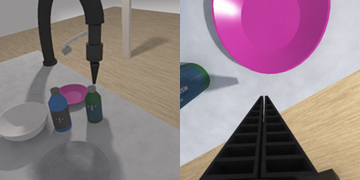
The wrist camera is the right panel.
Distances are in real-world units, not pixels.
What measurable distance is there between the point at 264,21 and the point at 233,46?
0.063 m

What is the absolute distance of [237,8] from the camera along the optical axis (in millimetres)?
168

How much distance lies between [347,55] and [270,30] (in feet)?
0.449

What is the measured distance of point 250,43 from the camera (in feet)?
0.623

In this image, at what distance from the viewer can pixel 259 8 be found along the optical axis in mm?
169

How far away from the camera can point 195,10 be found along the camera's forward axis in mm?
177

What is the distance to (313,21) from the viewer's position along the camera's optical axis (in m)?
0.164

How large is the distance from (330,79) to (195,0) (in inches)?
10.23

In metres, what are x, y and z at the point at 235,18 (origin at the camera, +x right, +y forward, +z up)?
(-0.054, 0.172, 0.109)

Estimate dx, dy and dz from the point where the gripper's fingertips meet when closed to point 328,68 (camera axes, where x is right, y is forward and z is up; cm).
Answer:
(11.5, 4.0, 5.2)

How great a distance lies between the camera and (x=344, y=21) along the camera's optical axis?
175 millimetres

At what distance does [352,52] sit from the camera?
0.194 m

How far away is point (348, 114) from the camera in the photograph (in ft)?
3.870

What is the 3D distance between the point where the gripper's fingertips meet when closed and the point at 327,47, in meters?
0.137

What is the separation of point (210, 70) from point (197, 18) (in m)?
0.087

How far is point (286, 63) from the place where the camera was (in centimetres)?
18.8

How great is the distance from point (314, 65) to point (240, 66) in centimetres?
13.7

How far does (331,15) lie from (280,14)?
0.251 feet

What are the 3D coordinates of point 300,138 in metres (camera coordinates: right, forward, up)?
(0.371, 1.365, -0.587)

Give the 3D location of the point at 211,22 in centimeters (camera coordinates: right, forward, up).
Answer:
(-9.6, 18.4, 10.9)
